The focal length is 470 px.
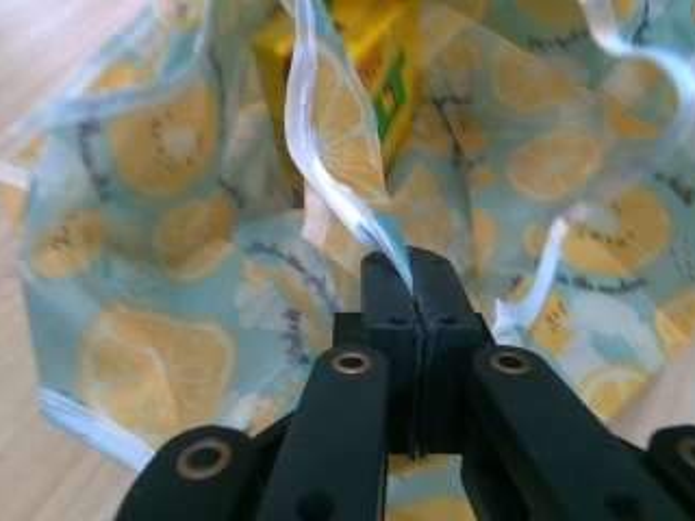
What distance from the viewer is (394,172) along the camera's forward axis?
253mm

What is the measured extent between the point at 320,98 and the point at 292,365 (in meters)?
0.133

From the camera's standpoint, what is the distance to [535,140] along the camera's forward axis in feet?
0.821

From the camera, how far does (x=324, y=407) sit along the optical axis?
6.3 cm

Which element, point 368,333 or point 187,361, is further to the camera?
point 187,361

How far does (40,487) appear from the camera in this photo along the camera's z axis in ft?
0.678

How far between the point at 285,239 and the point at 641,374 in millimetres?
181

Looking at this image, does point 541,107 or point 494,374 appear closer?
point 494,374

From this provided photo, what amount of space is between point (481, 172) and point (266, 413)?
168 mm

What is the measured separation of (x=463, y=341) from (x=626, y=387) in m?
0.177

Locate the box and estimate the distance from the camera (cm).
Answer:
(385, 55), 19.7 cm

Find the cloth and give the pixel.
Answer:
(163, 359)

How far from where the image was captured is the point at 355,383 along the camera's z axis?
0.223 ft

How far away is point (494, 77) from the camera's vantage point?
25.0 centimetres

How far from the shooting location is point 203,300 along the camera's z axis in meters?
0.224

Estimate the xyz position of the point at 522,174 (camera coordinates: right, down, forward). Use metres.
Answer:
(0.094, -0.046, 0.252)

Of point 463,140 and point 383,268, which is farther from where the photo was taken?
point 463,140

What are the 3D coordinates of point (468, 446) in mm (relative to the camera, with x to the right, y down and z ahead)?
(20, 31, 78)

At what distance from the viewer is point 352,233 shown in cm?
10.8
